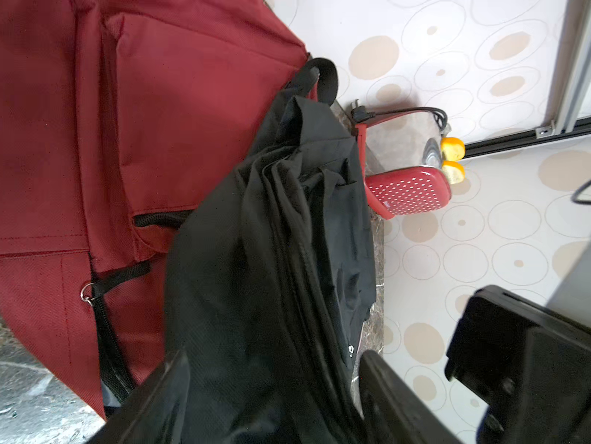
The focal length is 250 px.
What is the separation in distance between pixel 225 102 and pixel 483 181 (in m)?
0.832

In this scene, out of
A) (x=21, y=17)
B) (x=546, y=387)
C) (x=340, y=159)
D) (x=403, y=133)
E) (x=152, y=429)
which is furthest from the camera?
(x=403, y=133)

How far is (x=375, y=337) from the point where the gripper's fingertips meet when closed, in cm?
71.4

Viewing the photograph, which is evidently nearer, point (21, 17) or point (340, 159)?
point (21, 17)

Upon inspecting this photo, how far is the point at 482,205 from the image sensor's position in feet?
2.561

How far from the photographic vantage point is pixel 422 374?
756mm

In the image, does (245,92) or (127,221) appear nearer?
(127,221)

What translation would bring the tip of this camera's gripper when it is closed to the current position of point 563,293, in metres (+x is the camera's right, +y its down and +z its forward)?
(0.139, -0.018, 0.039)

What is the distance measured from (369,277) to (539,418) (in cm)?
34.0

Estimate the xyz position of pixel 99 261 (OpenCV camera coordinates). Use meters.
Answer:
(-0.149, 0.028, 0.173)

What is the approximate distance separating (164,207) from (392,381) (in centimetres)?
19.9

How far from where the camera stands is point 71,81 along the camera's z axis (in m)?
0.160

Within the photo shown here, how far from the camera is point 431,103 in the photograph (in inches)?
26.78

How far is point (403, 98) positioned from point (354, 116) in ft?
0.416

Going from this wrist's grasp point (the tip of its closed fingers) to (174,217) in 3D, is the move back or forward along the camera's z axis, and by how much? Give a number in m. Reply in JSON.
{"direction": "forward", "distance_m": 0.114}

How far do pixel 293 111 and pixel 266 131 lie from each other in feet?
0.108

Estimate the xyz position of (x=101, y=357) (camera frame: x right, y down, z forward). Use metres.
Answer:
(-0.146, 0.095, 0.172)

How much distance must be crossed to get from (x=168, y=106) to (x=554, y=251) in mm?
894

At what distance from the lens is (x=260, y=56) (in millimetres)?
274

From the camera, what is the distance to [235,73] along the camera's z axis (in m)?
0.254

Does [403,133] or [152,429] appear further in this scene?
[403,133]

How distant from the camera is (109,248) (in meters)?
0.179

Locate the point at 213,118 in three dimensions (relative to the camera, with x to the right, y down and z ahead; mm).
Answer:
(-82, -95, 238)

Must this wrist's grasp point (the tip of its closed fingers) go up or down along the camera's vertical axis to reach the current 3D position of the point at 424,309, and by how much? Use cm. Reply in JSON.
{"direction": "down", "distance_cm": 19.7}

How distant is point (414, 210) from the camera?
2.471ft

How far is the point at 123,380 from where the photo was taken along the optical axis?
0.182 meters

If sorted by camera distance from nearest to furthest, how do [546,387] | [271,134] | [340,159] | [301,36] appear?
[546,387], [271,134], [340,159], [301,36]
